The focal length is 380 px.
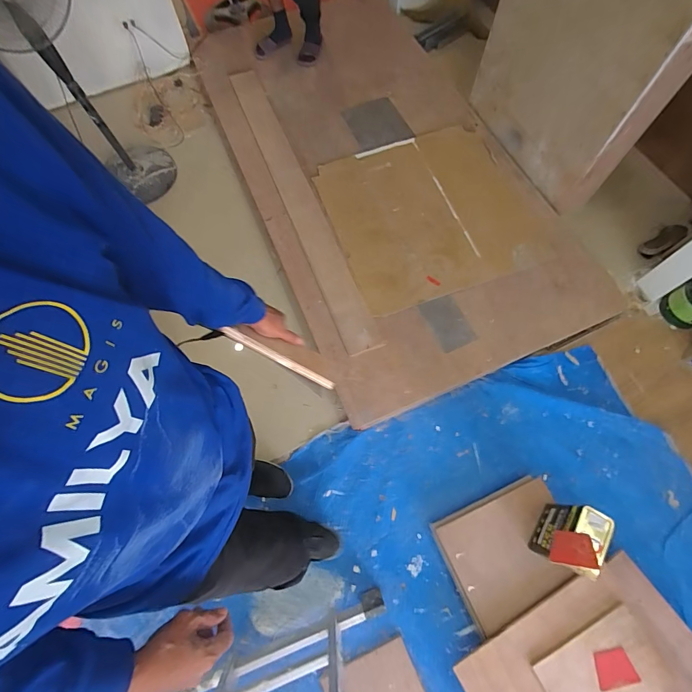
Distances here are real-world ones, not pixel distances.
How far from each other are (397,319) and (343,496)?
27.59 inches

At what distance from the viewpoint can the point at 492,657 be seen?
112.4 cm

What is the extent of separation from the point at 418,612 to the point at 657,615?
69.2cm

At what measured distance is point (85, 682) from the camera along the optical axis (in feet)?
1.275

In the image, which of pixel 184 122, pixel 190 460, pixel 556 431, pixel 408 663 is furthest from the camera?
pixel 184 122

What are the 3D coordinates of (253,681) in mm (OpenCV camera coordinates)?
(-257, 935, 1079)

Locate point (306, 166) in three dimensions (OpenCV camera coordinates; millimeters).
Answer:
(-192, -877, 1848)

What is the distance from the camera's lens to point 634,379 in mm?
1496

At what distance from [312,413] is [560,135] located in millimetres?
1590

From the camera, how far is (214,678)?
1135 millimetres

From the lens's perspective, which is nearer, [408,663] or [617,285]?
[408,663]

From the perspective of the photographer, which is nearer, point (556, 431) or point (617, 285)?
point (556, 431)

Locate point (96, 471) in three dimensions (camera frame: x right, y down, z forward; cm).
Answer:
(-18.5, 9.2, 28.4)

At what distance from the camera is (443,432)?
1.456m

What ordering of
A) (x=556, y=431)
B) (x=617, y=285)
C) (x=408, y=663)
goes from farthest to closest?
(x=617, y=285), (x=556, y=431), (x=408, y=663)

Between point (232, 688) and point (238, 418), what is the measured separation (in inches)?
37.24

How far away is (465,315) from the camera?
151.3 cm

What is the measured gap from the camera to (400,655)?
1.218m

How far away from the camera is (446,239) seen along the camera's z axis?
1.641m

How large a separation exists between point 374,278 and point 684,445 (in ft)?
4.271

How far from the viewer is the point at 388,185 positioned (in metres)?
1.734

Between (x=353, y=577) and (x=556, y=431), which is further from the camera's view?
(x=556, y=431)

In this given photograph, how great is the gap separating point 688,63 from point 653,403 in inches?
43.82
